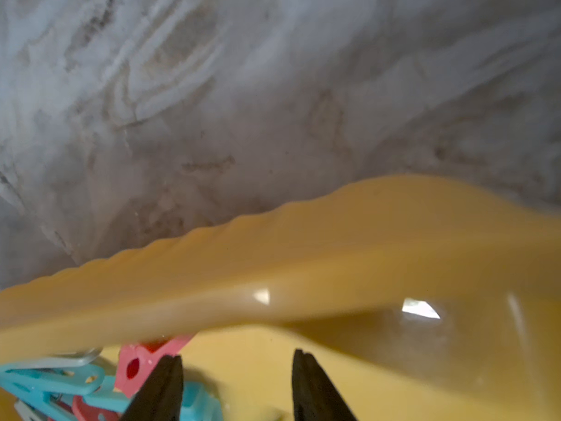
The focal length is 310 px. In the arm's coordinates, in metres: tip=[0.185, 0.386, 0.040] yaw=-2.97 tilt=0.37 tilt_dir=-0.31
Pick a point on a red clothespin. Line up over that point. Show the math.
Red clothespin: at (139, 357)
Where the gripper would land: (256, 331)
Gap right in the picture ~ -0.042 m
Gap up in the picture ~ -0.012 m
Picture right, in the arm's axes = (cos(yaw), sin(yaw)) = (cos(-2.97), sin(-2.97)) = (-0.985, -0.171)
Picture up, in the arm's axes = (-sin(yaw), cos(yaw)) = (0.171, -0.985)
Move = gap right * picture right + gap up * picture up = -0.042 * (-0.985, -0.171) + (-0.012) * (0.171, -0.985) = (0.039, 0.019) m
Goal = tip + move = (0.185, 0.386) + (0.039, 0.019) = (0.224, 0.405) m
Distance to move = sqrt(0.039**2 + 0.019**2) = 0.043 m
Lined up to begin with (within 0.02 m)? 0.043 >= 0.02, so no
